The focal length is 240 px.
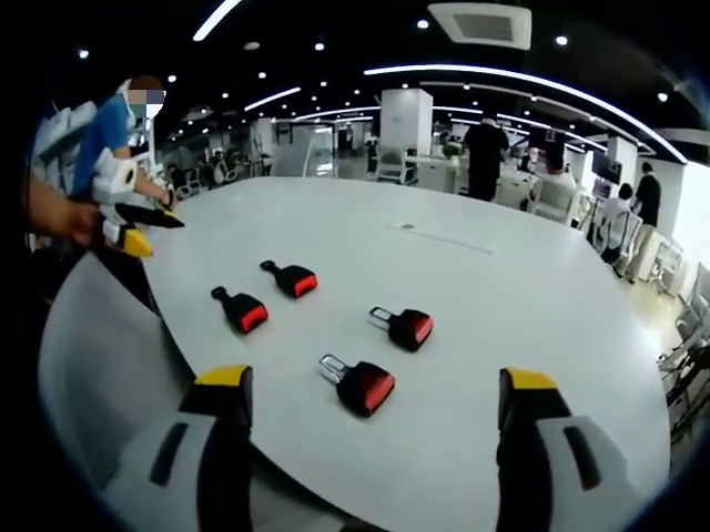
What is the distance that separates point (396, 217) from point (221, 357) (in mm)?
630

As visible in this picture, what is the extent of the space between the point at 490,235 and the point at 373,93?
6.11m

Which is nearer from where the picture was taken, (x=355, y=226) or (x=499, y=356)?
(x=499, y=356)

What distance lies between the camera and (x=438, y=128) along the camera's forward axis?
17.218 feet

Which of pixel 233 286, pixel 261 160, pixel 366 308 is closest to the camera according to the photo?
pixel 366 308

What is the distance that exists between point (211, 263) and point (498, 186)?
3.00m

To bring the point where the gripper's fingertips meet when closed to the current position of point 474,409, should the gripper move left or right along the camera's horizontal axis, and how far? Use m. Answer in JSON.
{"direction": "right", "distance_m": 0.114}

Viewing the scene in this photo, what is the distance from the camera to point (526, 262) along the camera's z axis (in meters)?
0.50

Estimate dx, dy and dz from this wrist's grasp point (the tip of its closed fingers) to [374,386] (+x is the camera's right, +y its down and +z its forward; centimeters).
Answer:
(0.4, 5.4, 8.7)

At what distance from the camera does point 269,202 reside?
94.6 cm

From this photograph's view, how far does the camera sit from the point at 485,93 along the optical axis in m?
3.76

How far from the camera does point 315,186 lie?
1.22m

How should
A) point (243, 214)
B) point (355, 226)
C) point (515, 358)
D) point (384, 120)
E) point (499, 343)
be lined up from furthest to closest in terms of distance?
point (384, 120)
point (243, 214)
point (355, 226)
point (499, 343)
point (515, 358)

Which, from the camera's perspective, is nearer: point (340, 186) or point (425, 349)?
point (425, 349)

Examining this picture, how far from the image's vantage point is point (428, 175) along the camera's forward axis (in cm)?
310.1

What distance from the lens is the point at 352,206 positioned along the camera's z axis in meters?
0.85

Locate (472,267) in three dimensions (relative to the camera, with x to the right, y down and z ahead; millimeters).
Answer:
(227, -4, 468)

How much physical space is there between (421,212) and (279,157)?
4.955 feet

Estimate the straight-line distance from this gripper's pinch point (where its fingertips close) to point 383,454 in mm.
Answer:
120

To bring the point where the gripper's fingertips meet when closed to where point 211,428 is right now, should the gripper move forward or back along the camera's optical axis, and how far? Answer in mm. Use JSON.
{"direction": "back", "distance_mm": 71}

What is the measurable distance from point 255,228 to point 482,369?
0.69 metres

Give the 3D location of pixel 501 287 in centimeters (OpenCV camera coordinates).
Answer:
(26.6, 3.6, 40.5)

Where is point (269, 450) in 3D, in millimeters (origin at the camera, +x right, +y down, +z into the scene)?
(-94, 176, 162)

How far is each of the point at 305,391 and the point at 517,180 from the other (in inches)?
121.63

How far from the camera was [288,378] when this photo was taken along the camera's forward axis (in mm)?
243

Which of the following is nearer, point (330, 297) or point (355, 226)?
point (330, 297)

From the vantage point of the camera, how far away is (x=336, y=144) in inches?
219.38
